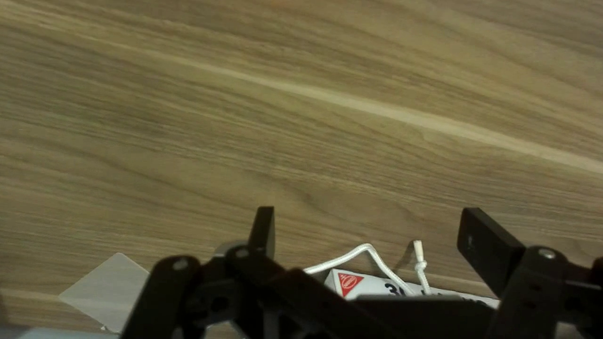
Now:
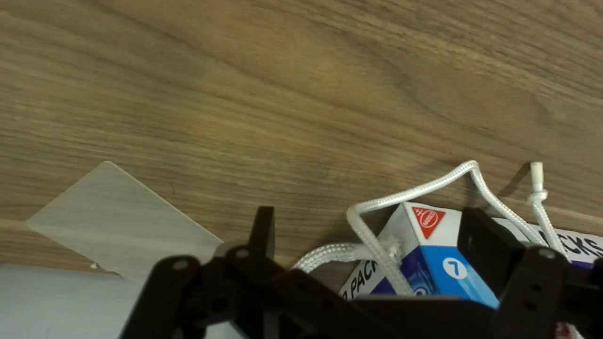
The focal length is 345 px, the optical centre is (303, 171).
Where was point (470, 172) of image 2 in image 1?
[367, 251]
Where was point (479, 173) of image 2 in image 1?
[375, 252]
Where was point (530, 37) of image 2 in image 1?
[381, 172]
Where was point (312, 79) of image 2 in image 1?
[249, 199]
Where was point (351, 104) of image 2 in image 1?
[277, 212]
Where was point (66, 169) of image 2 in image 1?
[91, 258]
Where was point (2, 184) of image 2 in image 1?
[48, 269]
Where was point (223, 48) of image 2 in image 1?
[192, 185]
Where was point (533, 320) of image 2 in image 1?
on the gripper
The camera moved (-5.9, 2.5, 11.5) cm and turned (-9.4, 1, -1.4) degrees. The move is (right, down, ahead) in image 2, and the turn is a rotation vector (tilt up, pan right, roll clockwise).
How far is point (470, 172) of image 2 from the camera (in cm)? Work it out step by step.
Same point in image 1: (367, 251)
Lens distortion: small
Without the rotation = (367, 251) rotated by (9.4, -1, 1.4) degrees = (358, 194)
Disparity in x = 358 - 470 = -112 px
Pixels from centre = 358 - 303 = 55 px
Depth = (focal length * move right - pixels from centre * move ahead) / disparity = (345 * (-5.9) - 55 * 11.5) / (-112) = (-2035.5 - 632.5) / (-112) = -2668 / (-112) = 23.8 cm
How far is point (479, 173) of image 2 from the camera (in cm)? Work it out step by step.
Same point in image 1: (375, 252)
Lens distortion: small
Without the rotation = (375, 252) rotated by (9.4, -1, 1.4) degrees = (366, 195)
Disparity in x = 366 - 479 = -113 px
Pixels from centre = 366 - 303 = 63 px
Depth = (focal length * move right - pixels from centre * move ahead) / disparity = (345 * (-5.9) - 63 * 11.5) / (-113) = (-2035.5 - 724.5) / (-113) = -2760 / (-113) = 24.4 cm
